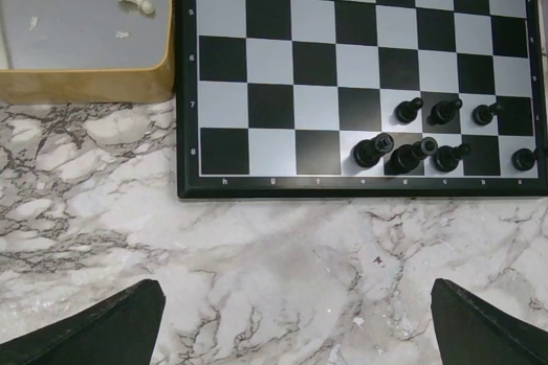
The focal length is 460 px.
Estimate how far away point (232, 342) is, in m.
0.31
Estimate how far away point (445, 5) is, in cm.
34.3
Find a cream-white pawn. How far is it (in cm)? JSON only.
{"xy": [138, 2], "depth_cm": 30.3}
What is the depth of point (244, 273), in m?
0.32
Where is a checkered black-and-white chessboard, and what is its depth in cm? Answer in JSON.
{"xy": [308, 49], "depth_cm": 31.7}
